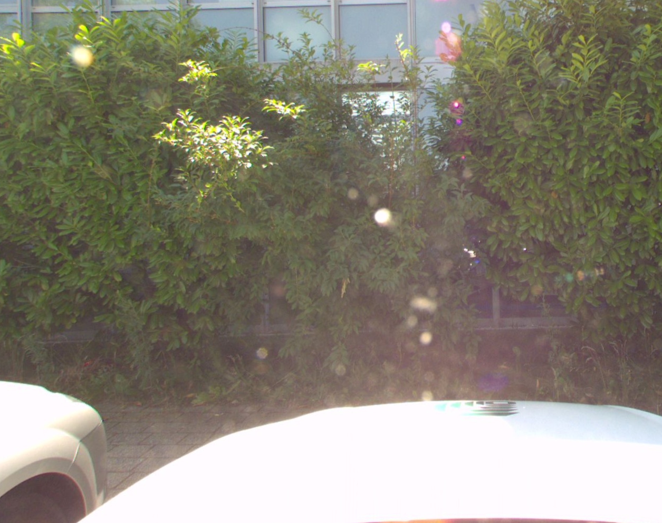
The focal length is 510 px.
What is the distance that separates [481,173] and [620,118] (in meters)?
1.25

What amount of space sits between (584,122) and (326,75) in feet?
6.49

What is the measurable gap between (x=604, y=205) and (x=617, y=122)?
0.63 meters

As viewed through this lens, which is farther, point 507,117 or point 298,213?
point 298,213

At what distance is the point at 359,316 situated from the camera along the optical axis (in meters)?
4.24

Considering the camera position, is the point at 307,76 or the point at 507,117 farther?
the point at 307,76

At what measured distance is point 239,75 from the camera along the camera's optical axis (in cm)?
488

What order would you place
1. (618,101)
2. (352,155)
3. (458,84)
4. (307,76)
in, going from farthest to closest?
(307,76) → (458,84) → (352,155) → (618,101)

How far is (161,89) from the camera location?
450cm

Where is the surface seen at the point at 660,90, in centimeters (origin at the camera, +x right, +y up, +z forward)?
(229, 117, 307)

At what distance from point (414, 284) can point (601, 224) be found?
1.45 m

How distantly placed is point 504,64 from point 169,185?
2823mm

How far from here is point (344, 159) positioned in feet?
13.3

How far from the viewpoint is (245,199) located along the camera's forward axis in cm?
369

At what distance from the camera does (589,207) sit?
340 cm

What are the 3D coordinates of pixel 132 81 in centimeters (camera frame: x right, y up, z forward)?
(-150, 142, 447)

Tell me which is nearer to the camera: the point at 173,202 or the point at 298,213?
the point at 173,202

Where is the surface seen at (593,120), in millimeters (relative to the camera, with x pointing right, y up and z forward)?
(1739, 919, 3061)

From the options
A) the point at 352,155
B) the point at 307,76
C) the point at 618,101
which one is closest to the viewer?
the point at 618,101

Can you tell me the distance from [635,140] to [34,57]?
4592mm

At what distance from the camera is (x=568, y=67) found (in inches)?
136

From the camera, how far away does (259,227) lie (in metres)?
3.63

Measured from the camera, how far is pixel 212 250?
443 centimetres
